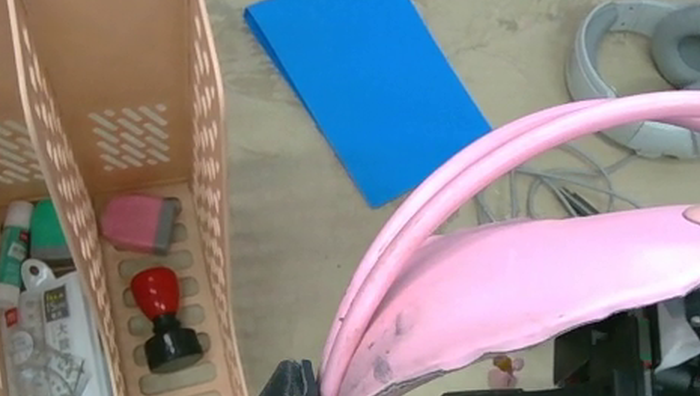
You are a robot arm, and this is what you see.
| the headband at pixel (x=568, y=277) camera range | 115 millimetres |
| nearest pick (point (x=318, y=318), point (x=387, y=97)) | point (x=318, y=318) |
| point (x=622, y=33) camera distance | 756 millimetres |
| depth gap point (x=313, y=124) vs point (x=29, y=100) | 338 millimetres |
